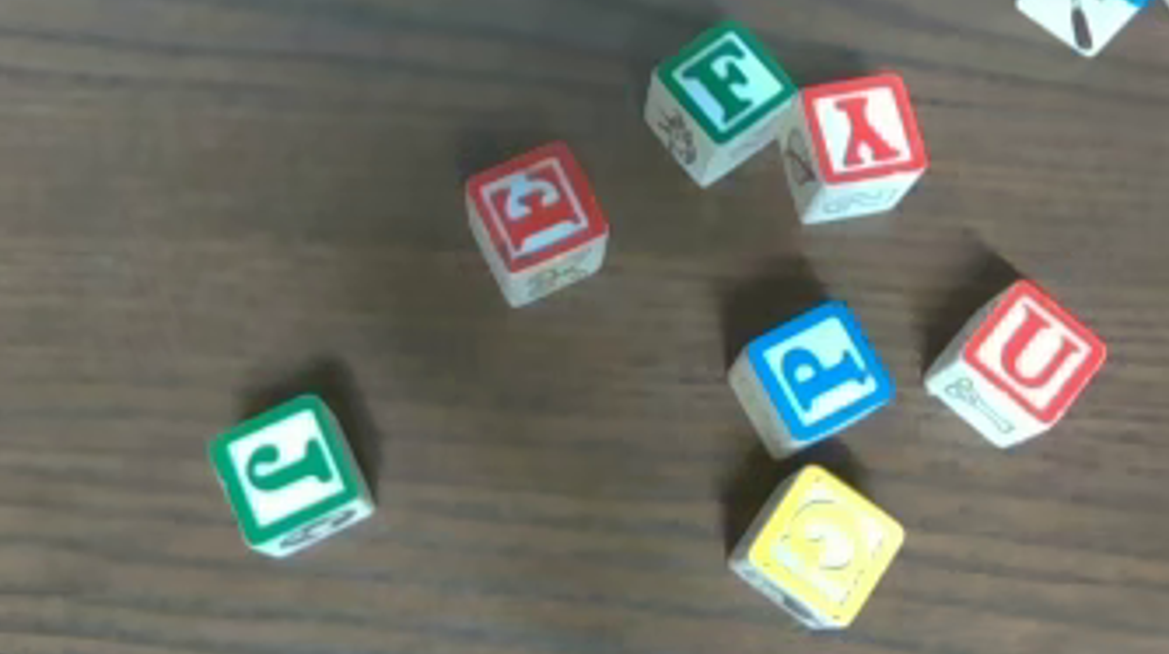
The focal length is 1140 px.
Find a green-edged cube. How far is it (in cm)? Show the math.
Location: (281, 459)
Endpoints: (260, 418), (321, 540)
Size in pixels = √((321 − 260)² + (540 − 418)²) = 136 px
True size ≈ 3.5 cm
Depth = focal length × true size ÷ size in pixels = 1140 × 3.5 ÷ 136 = 29.3 cm
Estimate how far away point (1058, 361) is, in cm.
29.9
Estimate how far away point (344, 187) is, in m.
0.336
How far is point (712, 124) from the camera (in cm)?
31.3
